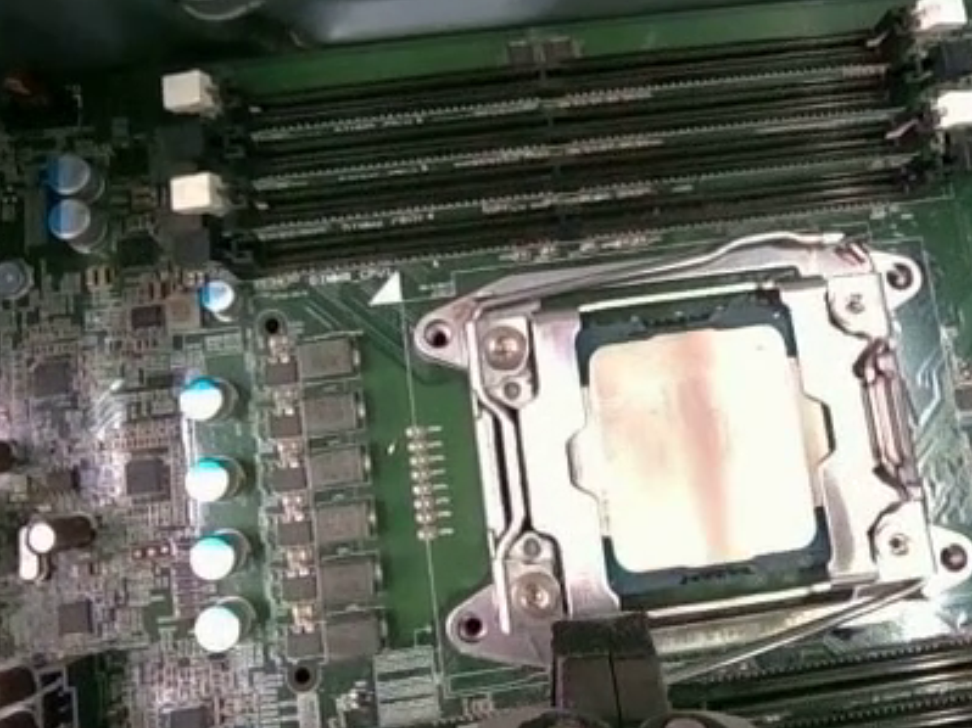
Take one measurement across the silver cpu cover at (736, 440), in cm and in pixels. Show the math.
True size ≈ 8.3 cm
Edges: (482, 477), (907, 416)
Apparent size = √((907 - 482)² + (477 - 416)²) = 429 px
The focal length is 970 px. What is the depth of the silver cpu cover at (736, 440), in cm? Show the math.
Depth = focal length × true size / apparent size = 970 × 8.3 / 429 = 18.8 cm
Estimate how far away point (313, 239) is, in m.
0.189
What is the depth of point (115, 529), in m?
0.181
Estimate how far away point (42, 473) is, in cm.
18.3
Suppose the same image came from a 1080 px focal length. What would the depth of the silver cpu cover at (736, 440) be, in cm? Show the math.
Depth = focal length × true size / apparent size = 1080 × 8.3 / 429 = 20.9 cm
